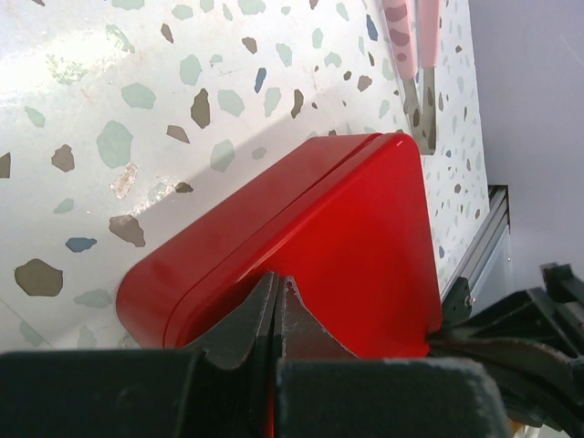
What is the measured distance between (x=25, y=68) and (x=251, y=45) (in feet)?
0.379

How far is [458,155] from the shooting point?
0.445 metres

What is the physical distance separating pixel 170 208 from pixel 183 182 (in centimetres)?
1.6

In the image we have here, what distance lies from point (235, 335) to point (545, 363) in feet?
0.609

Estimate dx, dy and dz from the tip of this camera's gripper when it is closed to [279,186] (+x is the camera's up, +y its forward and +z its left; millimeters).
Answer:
(44, 49, 2)

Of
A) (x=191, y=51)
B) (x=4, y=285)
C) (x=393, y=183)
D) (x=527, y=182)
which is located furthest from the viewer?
(x=527, y=182)

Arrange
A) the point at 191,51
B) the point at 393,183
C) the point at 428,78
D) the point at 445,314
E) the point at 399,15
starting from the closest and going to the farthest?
1. the point at 191,51
2. the point at 393,183
3. the point at 399,15
4. the point at 428,78
5. the point at 445,314

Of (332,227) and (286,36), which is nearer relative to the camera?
(332,227)

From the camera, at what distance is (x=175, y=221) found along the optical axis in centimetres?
19.0

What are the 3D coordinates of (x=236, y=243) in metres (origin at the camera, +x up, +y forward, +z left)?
(-0.010, 0.160, 0.027)

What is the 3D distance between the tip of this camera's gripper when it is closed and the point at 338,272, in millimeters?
45

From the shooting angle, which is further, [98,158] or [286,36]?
[286,36]

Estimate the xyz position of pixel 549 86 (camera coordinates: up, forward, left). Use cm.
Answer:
(17.6, 45.6, -32.7)

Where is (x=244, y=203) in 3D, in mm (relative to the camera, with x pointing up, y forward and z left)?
(10, 195, 29)

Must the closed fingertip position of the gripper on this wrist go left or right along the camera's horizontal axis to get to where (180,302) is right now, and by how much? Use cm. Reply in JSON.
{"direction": "left", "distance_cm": 3.7}

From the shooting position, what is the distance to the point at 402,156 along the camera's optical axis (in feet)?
0.689

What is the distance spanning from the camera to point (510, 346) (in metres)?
0.210

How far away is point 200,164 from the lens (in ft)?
0.642

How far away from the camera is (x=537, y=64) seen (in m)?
0.450

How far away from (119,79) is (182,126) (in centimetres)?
3.5

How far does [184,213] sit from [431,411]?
17.9cm

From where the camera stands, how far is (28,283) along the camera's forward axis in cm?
14.7

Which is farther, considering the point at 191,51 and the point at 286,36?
the point at 286,36

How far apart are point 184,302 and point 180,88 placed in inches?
4.36

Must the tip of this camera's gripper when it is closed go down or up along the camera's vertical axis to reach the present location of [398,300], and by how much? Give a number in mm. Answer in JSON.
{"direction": "down", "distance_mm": 27}

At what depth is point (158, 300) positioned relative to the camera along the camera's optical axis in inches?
5.70

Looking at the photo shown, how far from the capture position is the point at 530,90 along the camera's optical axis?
472 millimetres
